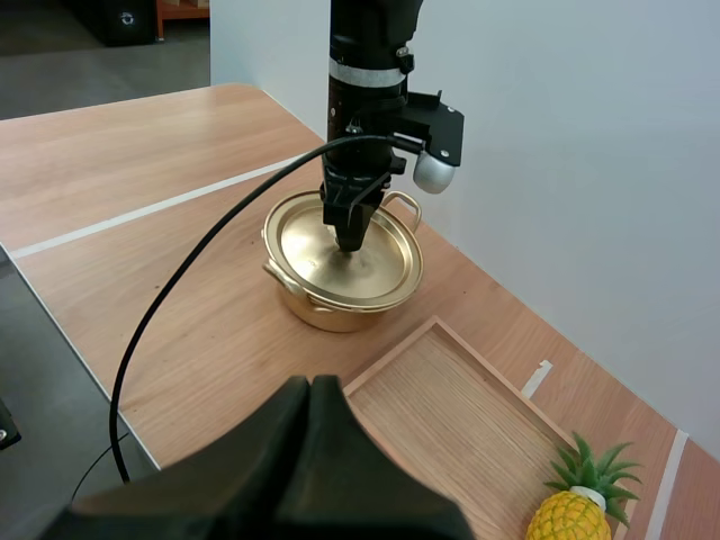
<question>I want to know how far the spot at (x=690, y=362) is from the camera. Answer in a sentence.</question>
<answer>The distance from the camera to the spot at (x=690, y=362) is 47.3 centimeters.</answer>
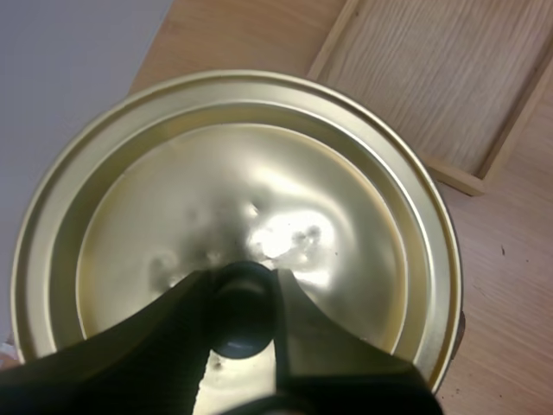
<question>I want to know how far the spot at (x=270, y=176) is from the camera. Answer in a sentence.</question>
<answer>The distance from the camera to the spot at (x=270, y=176) is 13.9 centimeters.</answer>
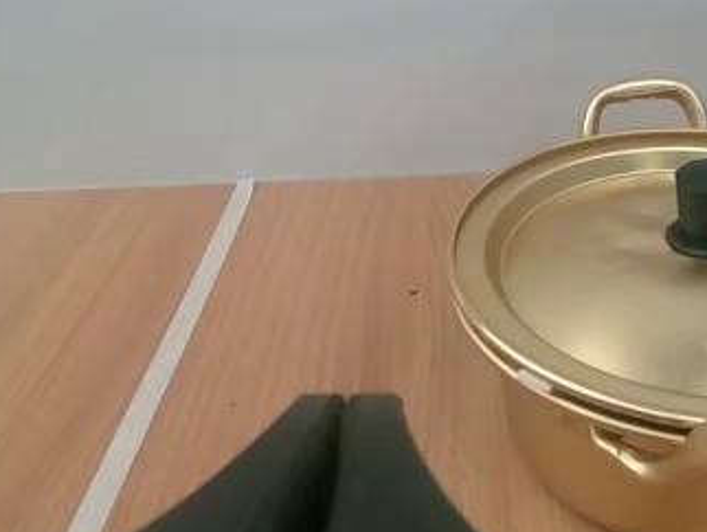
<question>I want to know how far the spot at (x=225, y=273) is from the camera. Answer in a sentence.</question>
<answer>The distance from the camera to the spot at (x=225, y=273) is 43.1 centimeters.</answer>
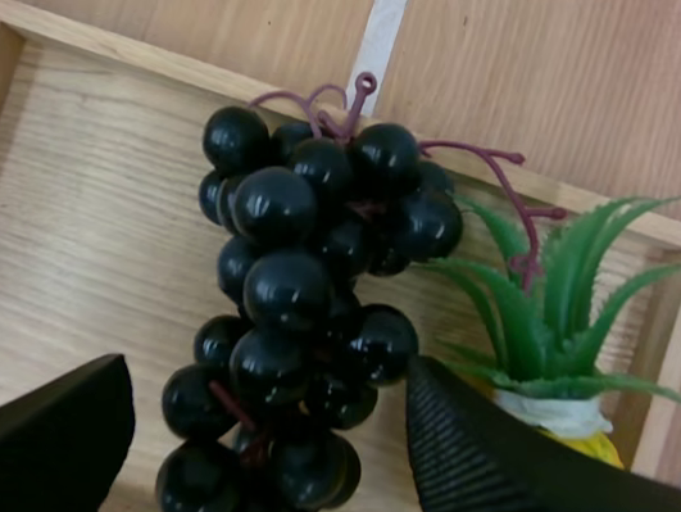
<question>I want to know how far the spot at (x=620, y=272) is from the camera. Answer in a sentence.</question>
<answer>The distance from the camera to the spot at (x=620, y=272) is 18.4 centimeters.</answer>
